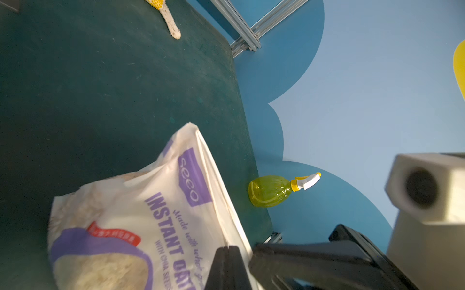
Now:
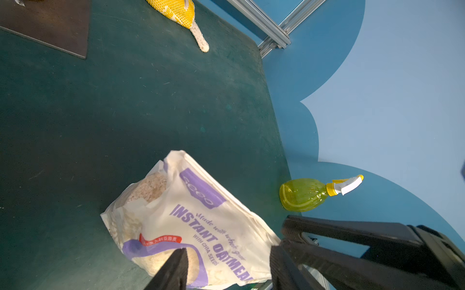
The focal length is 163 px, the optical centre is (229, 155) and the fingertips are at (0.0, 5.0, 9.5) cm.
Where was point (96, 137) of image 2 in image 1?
[32, 115]
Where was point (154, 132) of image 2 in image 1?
[113, 117]
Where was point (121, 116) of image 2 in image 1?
[70, 93]
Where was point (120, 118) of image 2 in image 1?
[68, 95]
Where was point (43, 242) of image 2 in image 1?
out of view
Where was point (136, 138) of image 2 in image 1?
[89, 121]
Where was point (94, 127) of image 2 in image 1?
[28, 102]
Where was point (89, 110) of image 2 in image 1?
[22, 80]
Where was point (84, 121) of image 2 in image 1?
[13, 93]
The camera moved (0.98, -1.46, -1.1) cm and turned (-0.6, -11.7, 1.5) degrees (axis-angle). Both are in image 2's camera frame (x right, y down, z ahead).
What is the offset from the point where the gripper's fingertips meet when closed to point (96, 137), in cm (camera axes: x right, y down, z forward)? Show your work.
Same point in image 1: (32, 115)
Lens distortion: small
With the camera's turn undone = (32, 115) rotated by (0.6, 11.7, -1.5) degrees = (97, 125)
Shift in y = 125 - 137 = -12 px
Pixels from centre = 125 - 155 = -30 px
Depth = (focal length * move down - pixels from centre * move ahead) / shift = (163 * (-1.46) - (-30) * (-1.1)) / (-12) = (-237.98 - 33) / (-12) = -270.98 / (-12) = 22.6 cm
Right of the camera = (x - centre x) * depth / focal length = (96 - 229) * 22.6 / 163 = -18.4 cm
Down from the camera = (y - centre y) * depth / focal length = (137 - 155) * 22.6 / 163 = -2.5 cm
Offset = (right, down, depth) - fingertips = (-18.4, -2.5, 22.6) - (0.0, 5.0, 9.5) = (-18.4, -7.5, 13.1) cm
If I closed now, would that point be between the fingertips? no
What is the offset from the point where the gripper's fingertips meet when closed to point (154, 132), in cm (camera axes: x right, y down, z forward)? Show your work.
Same point in image 1: (113, 117)
Lens distortion: small
With the camera's turn undone = (113, 117) rotated by (0.6, 11.7, -1.5) degrees = (156, 122)
Shift in y = 122 - 132 = -10 px
Pixels from centre = 122 - 155 = -33 px
Depth = (focal length * move down - pixels from centre * move ahead) / shift = (163 * (-1.46) - (-33) * (-1.1)) / (-10) = (-237.98 - 36.3) / (-10) = -274.28 / (-10) = 27.4 cm
Right of the camera ≈ -12.7 cm
Down from the camera ≈ -3.7 cm
Offset = (right, down, depth) - fingertips = (-12.7, -3.7, 27.4) - (0.0, 5.0, 9.5) = (-12.7, -8.7, 17.9) cm
If I closed now, would that point be between the fingertips? no
